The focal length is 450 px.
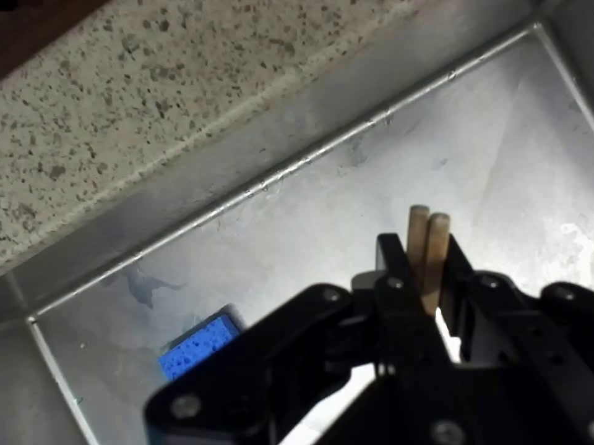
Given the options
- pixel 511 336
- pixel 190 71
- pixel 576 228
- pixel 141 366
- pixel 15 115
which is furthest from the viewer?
pixel 141 366

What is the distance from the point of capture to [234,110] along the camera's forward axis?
23.0cm

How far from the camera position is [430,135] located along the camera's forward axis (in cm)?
35.1

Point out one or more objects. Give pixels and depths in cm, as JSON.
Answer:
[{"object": "blue block", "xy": [198, 345], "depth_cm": 40.1}, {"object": "sink floor", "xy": [335, 234], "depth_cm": 37.7}]

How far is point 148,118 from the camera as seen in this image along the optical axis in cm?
24.2

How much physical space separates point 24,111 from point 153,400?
231 mm

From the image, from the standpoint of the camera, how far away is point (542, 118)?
32.7 cm

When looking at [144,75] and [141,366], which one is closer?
[144,75]

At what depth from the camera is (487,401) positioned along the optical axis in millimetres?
83

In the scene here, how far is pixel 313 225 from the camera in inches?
15.01

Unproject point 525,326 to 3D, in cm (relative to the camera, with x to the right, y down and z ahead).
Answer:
(5.0, 2.3, 9.6)

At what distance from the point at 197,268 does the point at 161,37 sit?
0.223 meters

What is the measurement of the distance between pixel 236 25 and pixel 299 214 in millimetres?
186

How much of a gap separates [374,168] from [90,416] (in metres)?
0.359

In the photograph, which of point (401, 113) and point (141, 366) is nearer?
point (401, 113)

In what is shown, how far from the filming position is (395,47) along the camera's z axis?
24.6 cm

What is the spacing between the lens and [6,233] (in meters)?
0.269

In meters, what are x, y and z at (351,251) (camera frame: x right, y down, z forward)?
(0.045, 0.024, 0.374)
